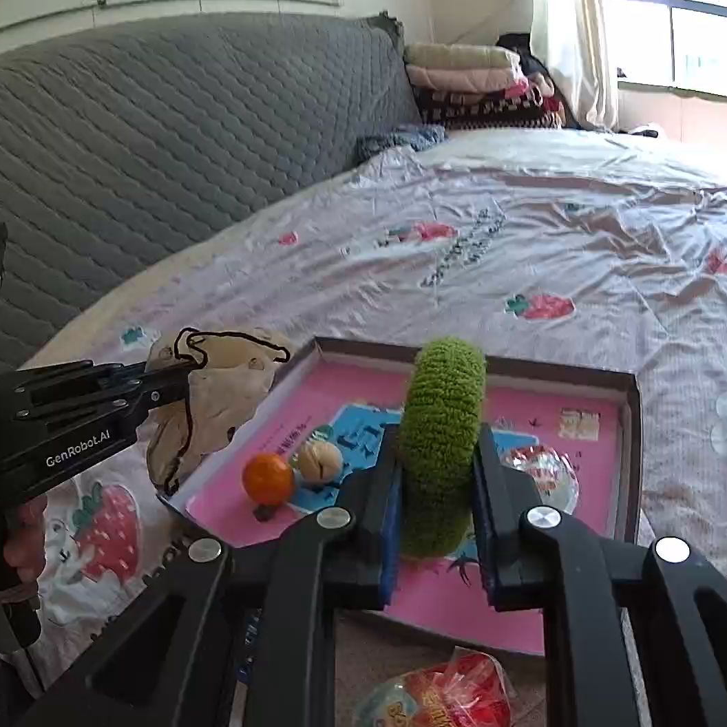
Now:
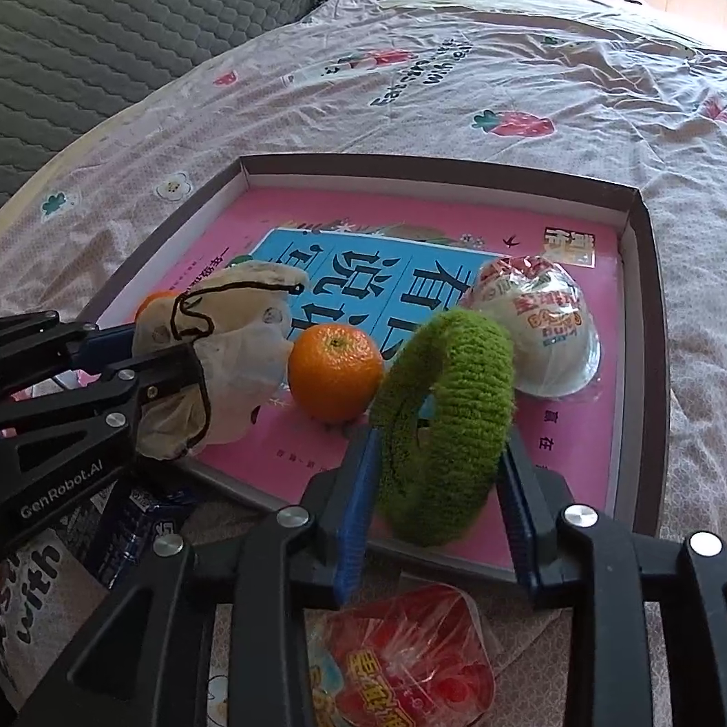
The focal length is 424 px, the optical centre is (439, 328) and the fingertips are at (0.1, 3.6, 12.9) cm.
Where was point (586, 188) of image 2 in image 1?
[595, 376]
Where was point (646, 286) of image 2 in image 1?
[633, 454]
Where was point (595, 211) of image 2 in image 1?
[602, 392]
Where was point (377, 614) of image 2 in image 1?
[440, 670]
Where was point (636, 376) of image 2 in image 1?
[621, 524]
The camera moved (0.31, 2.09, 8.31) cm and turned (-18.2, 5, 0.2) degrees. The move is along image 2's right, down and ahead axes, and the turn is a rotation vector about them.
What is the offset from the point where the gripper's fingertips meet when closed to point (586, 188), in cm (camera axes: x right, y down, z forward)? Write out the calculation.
Match in image 1: (595, 376)
Lens distortion: too large to triangulate
Estimated depth: about 24.2 cm
Right of the camera: about 9.1 cm
Down from the camera: about -8.6 cm
From the fingertips = (right, down, depth) - fingertips = (9.1, -8.6, 24.2) - (0.1, 3.6, 12.9) = (9.0, -12.2, 11.3) cm
Would the fingertips close on that exact spot? no
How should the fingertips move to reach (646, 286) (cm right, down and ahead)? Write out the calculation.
Match in image 1: (633, 454)
Lens distortion: too large to triangulate
Estimated depth: about 18.9 cm
Right of the camera: about 10.1 cm
Down from the camera: about -2.1 cm
From the fingertips = (right, down, depth) - fingertips = (10.1, -2.1, 18.9) - (0.1, 3.6, 12.9) = (10.0, -5.7, 6.0) cm
Would the fingertips close on that exact spot? no
